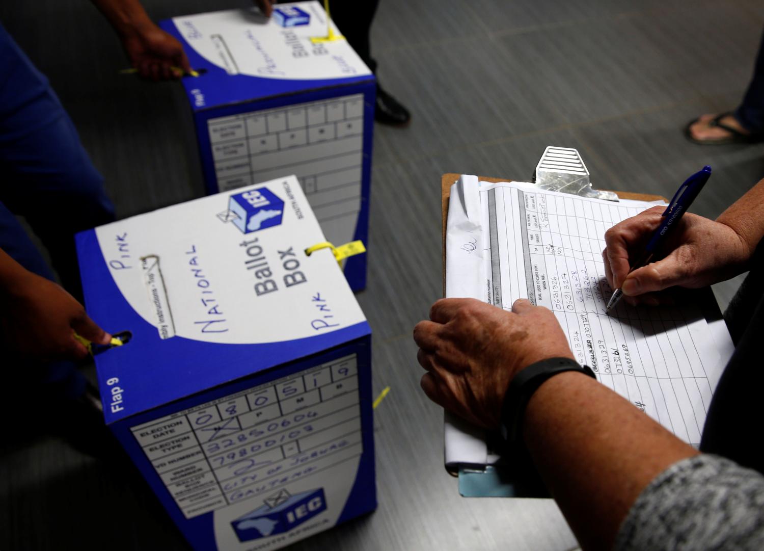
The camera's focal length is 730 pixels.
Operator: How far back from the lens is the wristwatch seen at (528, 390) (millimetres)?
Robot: Close to 563 mm.
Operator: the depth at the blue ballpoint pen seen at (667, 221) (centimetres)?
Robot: The camera is 64.0 cm from the blue ballpoint pen seen at (667, 221).
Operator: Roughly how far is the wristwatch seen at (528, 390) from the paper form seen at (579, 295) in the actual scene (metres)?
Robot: That's roughly 0.140 m.
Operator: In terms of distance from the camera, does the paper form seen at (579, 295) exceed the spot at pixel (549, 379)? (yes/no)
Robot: Yes
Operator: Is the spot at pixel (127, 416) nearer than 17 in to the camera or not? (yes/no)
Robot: No
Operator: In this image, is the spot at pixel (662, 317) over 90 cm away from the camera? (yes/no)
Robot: No
